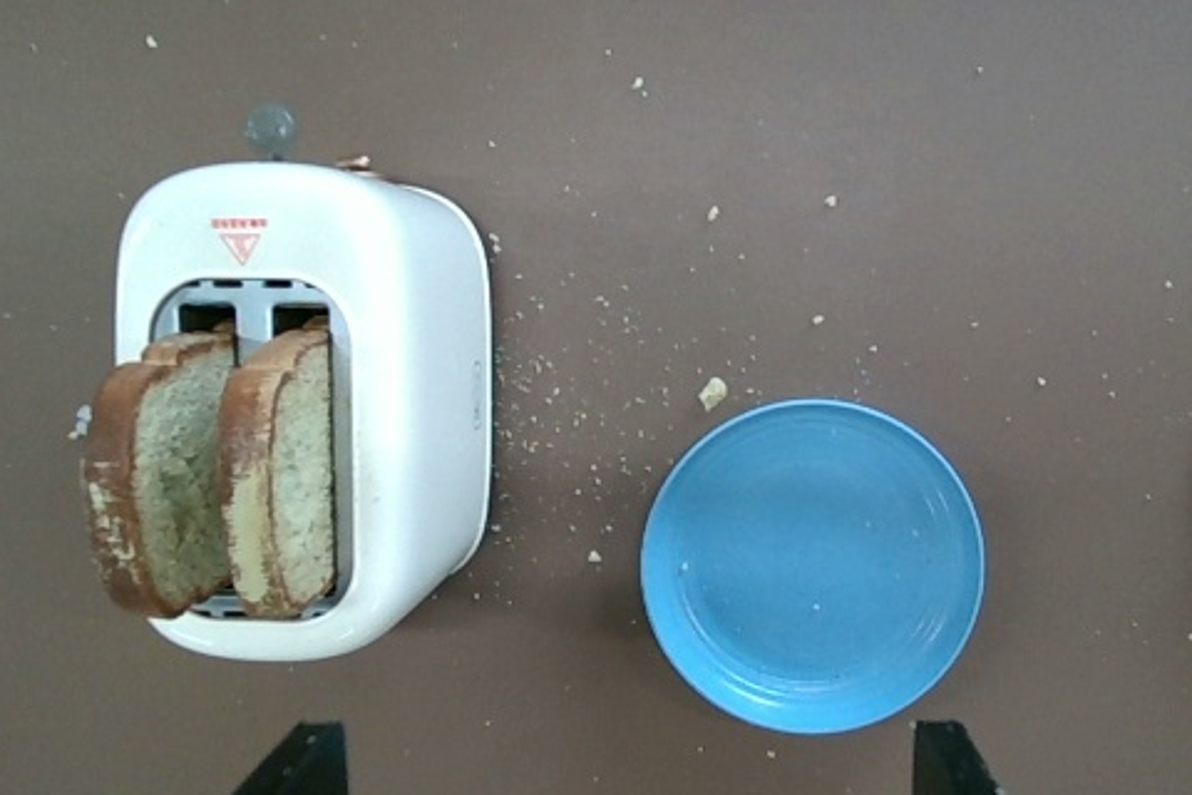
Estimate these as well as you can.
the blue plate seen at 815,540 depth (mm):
570
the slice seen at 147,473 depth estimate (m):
0.354
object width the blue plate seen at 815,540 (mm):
197
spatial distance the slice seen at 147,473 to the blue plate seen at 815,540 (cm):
35.4
